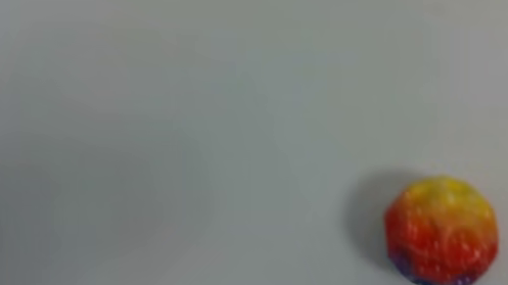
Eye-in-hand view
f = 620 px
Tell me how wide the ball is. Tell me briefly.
Probably around 0.066 m.
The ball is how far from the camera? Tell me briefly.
About 0.356 m.
